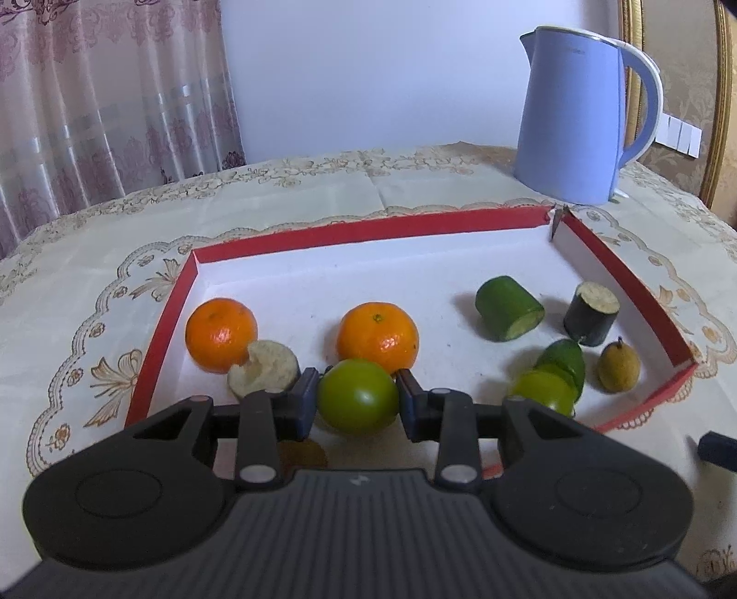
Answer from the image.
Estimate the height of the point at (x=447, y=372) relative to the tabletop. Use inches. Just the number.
0.0
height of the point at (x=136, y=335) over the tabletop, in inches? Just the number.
0.0
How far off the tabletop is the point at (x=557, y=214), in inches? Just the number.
1.3
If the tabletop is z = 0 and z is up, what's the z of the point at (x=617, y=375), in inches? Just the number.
0.8
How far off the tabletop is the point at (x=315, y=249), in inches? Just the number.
0.8
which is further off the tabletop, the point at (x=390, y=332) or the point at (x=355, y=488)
point at (x=355, y=488)
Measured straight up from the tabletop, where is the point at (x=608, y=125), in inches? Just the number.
4.3
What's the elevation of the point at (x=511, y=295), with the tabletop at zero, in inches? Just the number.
1.3
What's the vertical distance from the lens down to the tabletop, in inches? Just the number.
6.1
